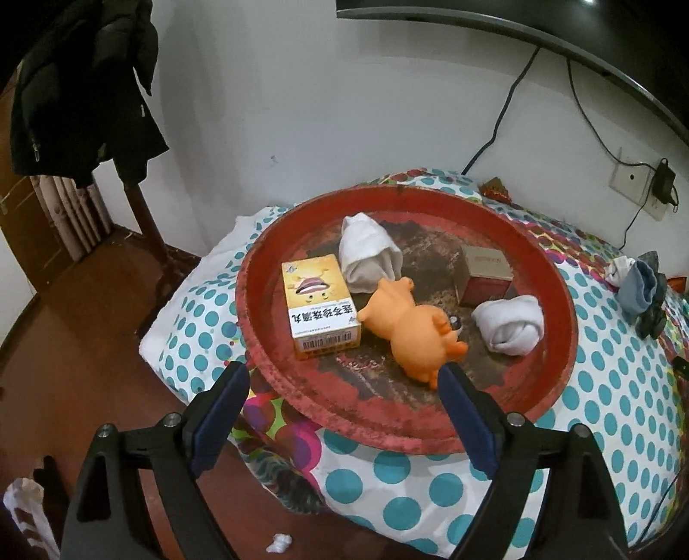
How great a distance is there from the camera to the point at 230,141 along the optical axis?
0.60m

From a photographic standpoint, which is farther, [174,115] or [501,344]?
[174,115]

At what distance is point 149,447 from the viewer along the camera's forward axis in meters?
0.05

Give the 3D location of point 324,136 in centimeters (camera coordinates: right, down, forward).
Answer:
(-4.1, -33.8, 50.3)

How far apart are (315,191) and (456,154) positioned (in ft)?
1.14

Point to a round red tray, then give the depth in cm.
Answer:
(556,276), 21.5 cm

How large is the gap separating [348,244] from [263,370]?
5.31 inches

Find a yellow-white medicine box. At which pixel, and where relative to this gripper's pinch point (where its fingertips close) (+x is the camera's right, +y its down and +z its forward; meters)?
(319, 304), offset (-0.018, -0.026, 0.074)

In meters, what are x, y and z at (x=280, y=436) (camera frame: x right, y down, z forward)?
(-0.044, 0.101, 0.163)

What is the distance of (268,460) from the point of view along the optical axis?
0.26m

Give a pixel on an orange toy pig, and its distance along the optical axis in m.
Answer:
[409, 323], 0.172 m

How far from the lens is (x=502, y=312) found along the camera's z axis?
18.0cm

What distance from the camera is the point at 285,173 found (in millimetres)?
615

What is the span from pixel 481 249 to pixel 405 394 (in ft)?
0.51

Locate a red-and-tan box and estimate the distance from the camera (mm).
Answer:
[487, 272], 210 mm

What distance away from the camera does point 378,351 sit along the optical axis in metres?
0.21

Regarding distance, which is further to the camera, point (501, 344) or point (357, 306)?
point (357, 306)

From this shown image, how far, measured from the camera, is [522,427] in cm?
6.1

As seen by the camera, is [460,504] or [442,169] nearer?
[460,504]

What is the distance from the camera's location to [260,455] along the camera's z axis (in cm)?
24.3

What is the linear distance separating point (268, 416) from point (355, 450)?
67 mm
